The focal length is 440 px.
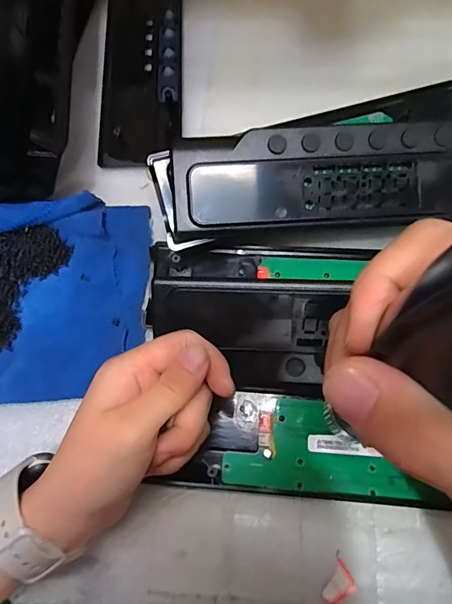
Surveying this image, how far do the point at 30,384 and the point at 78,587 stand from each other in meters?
0.129

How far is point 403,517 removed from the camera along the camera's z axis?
0.268 meters

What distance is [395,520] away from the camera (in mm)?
269

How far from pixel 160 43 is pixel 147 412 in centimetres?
32.6

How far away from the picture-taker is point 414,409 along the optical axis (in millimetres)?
105

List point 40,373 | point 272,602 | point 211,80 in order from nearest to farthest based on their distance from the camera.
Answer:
1. point 272,602
2. point 40,373
3. point 211,80

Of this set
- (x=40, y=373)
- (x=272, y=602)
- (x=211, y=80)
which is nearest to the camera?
(x=272, y=602)

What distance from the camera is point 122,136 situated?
34.2 centimetres

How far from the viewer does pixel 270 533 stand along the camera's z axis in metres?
0.269

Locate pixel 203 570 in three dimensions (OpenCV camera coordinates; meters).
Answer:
(-0.014, 0.163, 0.266)

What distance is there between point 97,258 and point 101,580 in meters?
0.209

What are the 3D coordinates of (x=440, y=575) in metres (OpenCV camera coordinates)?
(0.127, 0.162, 0.259)

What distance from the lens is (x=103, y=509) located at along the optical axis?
0.215 m

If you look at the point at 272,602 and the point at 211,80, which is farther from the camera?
the point at 211,80

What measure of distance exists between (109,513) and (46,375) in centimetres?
11.2

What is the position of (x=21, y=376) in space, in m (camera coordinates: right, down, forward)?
(-0.139, 0.050, 0.296)

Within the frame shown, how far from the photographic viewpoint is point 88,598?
26.3 cm

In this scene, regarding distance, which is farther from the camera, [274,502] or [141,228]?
[141,228]

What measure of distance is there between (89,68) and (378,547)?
1.388 ft

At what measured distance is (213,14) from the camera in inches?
15.45

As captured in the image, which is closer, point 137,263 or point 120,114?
point 137,263

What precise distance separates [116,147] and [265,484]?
0.263 meters

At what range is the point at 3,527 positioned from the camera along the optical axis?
21.1cm
